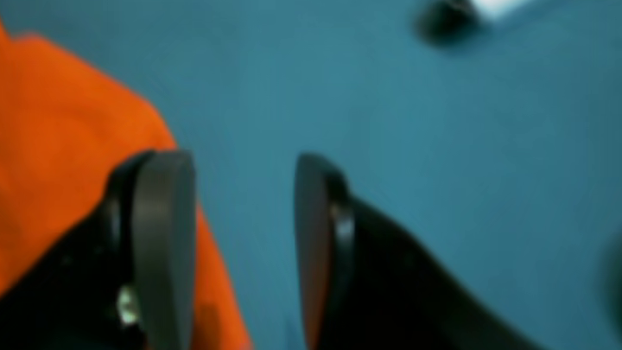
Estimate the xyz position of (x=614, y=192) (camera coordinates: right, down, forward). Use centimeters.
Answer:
(10.3, 0.7, 17.9)

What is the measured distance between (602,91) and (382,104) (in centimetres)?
7.5

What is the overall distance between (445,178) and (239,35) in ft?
0.324

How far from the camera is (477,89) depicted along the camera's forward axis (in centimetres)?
18.8

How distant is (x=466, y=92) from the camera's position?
0.188 m

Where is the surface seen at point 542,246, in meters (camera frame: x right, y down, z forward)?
(0.079, 0.026, 0.178)

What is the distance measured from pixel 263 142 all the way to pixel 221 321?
72 mm

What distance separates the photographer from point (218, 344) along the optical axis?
175 mm

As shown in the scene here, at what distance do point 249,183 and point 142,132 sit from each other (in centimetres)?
4.9

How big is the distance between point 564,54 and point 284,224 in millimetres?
117

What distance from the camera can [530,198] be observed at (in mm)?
181

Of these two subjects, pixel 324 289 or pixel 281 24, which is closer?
pixel 324 289

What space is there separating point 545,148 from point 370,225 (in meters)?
0.120

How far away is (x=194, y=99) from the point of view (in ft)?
0.635

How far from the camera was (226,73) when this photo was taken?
0.195m

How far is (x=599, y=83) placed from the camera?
0.186 metres

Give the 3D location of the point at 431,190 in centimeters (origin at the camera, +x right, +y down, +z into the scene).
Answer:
(4.3, 0.6, 18.3)

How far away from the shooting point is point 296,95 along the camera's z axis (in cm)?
19.2

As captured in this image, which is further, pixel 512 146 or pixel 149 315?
pixel 512 146

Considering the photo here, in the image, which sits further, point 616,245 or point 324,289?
point 616,245

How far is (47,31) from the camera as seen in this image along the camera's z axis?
0.661ft
